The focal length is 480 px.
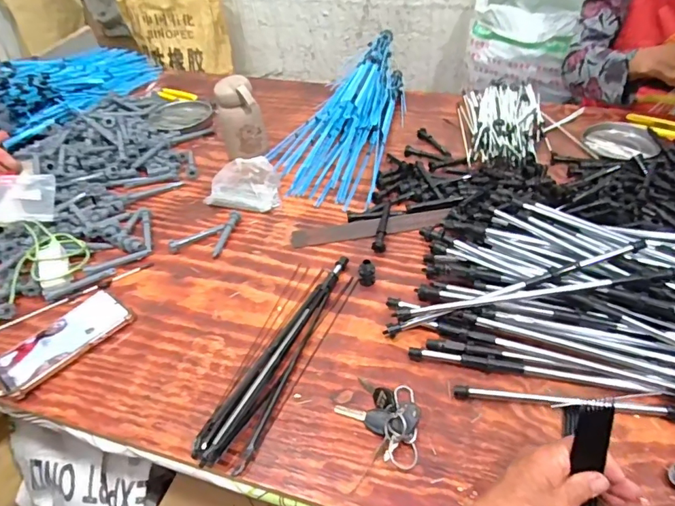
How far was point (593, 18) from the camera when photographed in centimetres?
104.6

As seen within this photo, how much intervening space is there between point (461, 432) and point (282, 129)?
0.733 m

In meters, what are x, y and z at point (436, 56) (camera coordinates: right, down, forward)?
(0.358, -0.702, 1.725)

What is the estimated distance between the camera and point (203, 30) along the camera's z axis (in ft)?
5.674

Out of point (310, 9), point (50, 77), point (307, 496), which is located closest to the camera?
point (307, 496)

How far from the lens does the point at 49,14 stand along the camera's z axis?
90.24 inches

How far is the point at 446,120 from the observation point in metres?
0.981

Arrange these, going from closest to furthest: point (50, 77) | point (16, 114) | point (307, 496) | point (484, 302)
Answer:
1. point (307, 496)
2. point (484, 302)
3. point (16, 114)
4. point (50, 77)

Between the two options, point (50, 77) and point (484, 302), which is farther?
point (50, 77)

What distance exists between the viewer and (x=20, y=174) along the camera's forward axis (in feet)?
2.803

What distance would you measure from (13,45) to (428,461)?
2.752 metres

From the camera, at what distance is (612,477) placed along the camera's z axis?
40.4 centimetres

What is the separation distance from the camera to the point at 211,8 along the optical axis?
5.657 ft

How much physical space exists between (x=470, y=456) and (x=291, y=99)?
875 mm

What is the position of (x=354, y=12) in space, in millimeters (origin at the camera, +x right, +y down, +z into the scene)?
(63, -843, 1723)

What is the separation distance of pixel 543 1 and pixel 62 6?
6.837 feet

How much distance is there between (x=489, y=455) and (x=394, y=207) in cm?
41.4

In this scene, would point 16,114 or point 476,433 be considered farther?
point 16,114

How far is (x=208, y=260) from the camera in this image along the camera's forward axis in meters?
0.742

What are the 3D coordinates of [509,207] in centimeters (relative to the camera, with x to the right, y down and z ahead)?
(24.6, -6.5, 66.9)

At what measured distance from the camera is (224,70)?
6.010 feet

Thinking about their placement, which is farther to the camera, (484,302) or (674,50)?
(674,50)

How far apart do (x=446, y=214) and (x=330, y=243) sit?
186 mm
